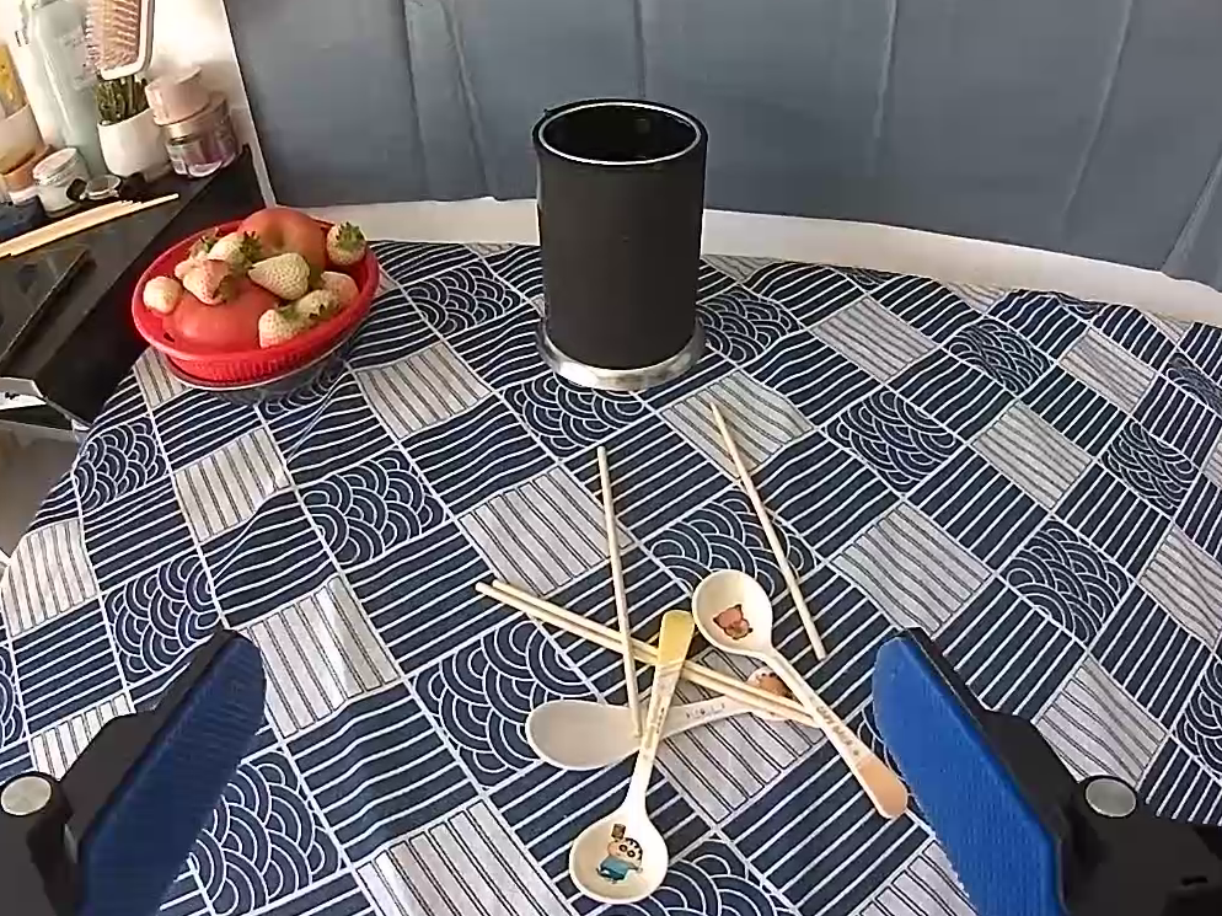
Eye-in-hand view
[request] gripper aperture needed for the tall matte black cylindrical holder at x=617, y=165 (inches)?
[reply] 3.8 in.
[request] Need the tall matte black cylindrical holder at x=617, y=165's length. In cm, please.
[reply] 19.3 cm.
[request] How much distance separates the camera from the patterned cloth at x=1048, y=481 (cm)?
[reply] 42.1 cm.
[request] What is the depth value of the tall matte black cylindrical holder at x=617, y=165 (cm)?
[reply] 39.7 cm.
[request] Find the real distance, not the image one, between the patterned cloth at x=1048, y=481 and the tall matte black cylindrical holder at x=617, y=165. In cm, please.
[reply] 33.8 cm.
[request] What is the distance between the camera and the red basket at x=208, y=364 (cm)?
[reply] 44.0 cm.
